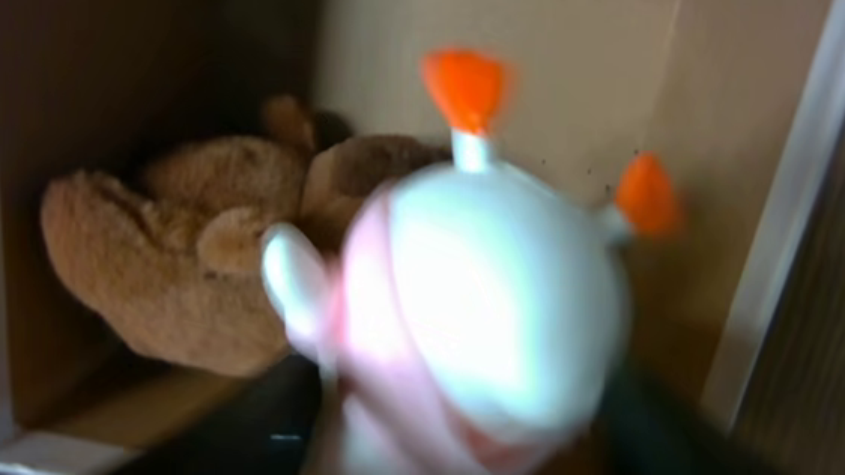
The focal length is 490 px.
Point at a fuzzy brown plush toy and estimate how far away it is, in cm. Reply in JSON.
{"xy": [154, 247], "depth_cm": 12.2}
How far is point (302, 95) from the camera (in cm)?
20.7
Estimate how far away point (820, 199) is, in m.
0.20
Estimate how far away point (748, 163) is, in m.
0.12
